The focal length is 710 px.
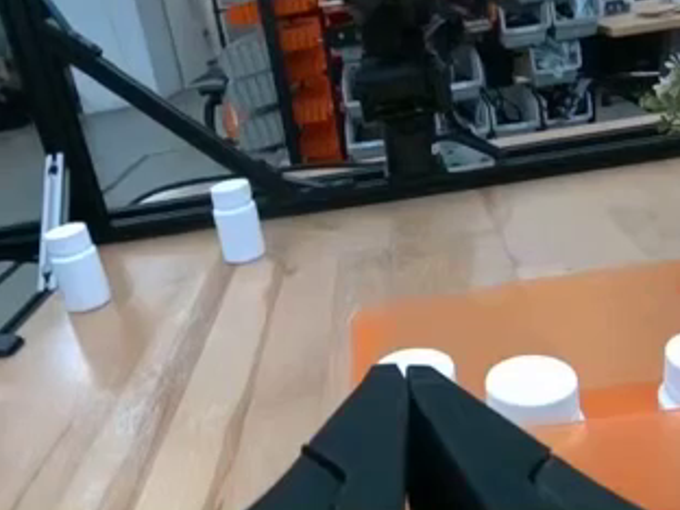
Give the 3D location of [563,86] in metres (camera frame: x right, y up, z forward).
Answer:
(0.751, 0.567, 2.382)

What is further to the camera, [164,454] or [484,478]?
[164,454]

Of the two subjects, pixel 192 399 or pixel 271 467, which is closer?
pixel 271 467

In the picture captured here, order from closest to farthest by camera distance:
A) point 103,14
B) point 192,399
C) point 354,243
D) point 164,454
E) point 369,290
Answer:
point 164,454 → point 192,399 → point 369,290 → point 354,243 → point 103,14

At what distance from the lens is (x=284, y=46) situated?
275.9cm

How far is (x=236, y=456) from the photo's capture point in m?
0.380

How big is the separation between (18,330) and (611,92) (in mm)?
2420

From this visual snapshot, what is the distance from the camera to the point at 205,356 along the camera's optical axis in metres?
0.497

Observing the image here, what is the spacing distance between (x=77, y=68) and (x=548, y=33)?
6.103 ft

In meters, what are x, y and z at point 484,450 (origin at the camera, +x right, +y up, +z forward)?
(0.015, -0.021, 0.074)

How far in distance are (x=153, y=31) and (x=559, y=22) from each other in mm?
2845

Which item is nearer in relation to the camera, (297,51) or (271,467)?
(271,467)

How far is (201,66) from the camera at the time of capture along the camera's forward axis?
4401mm

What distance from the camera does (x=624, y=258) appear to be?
1.735ft

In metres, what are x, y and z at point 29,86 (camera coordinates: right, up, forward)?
(-0.318, 0.172, 0.714)

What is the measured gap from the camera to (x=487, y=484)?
6.7 centimetres

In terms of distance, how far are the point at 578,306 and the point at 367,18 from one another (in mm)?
374

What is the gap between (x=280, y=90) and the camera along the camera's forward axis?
281.2 centimetres

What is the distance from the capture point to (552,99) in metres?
2.411

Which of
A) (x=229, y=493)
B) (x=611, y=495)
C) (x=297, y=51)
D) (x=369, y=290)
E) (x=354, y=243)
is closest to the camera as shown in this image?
(x=611, y=495)

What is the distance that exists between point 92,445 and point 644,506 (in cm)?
30.3

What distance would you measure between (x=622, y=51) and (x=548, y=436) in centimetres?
257.7

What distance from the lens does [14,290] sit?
0.819 metres
